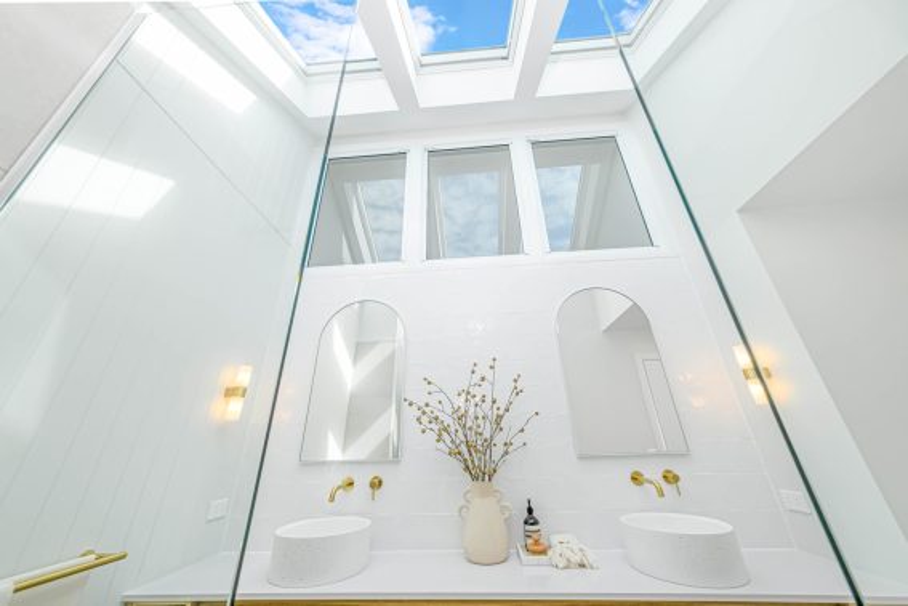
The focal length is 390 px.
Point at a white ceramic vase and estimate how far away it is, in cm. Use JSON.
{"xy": [484, 525], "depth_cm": 135.9}
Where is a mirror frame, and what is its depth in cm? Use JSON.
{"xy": [567, 395], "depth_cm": 169.2}
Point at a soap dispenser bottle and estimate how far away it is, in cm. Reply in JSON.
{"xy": [534, 533], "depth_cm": 139.0}
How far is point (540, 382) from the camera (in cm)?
172.4
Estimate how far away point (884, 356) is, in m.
1.33
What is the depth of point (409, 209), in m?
2.24
